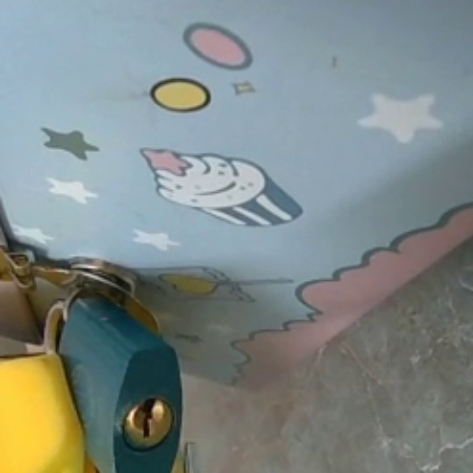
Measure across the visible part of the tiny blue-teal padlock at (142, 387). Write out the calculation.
Actual size ≈ 1.7 cm
Edges: (78, 406), (179, 377)
Size in the image = √((179 - 78)² + (406 - 377)²) = 105 px
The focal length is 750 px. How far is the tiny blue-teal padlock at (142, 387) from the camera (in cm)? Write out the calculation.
Depth = focal length × actual size / size in the image = 750 × 1.7 / 105 = 12.1 cm
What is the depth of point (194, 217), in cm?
10.1
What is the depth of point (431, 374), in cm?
21.0
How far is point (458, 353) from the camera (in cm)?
19.6
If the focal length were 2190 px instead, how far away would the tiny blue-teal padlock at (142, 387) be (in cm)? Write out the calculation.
Depth = focal length × actual size / size in the image = 2190 × 1.7 / 105 = 35.5 cm
